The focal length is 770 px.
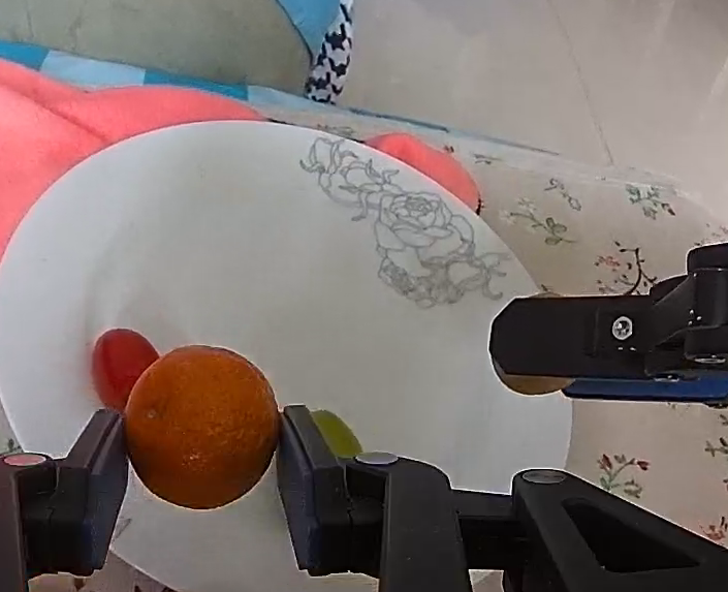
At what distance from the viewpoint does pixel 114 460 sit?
12.1 centimetres

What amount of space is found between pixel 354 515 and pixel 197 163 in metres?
0.217

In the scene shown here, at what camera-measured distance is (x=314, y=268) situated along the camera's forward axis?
29.1cm

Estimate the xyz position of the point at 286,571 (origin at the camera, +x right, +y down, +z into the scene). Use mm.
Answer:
(-19, 76, 203)

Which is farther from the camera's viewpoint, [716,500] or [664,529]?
[716,500]

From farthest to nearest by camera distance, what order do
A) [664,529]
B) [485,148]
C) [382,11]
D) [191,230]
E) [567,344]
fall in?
[382,11] > [485,148] > [191,230] > [567,344] > [664,529]

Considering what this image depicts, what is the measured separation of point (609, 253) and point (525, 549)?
30.6cm

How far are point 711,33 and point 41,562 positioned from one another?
84.74 inches

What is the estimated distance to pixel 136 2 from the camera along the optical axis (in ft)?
1.202

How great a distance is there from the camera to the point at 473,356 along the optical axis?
286 mm

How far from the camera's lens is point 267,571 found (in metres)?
0.201

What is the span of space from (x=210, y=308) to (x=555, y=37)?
133.7 cm

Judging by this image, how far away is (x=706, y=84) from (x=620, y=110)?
43.9 centimetres

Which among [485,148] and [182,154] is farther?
[485,148]

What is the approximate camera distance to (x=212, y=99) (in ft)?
1.069

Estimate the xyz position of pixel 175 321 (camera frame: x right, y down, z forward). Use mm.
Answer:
(-63, 9, 252)

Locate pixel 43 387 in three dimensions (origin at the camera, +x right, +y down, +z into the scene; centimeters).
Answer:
(-9.2, 2.8, 21.1)

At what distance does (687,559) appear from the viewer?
0.261ft

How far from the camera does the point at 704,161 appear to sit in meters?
1.279

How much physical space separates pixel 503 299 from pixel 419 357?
0.150ft

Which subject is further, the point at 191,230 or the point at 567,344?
the point at 191,230

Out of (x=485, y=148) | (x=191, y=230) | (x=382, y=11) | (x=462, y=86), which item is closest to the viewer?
(x=191, y=230)

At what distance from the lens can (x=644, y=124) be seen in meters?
1.293
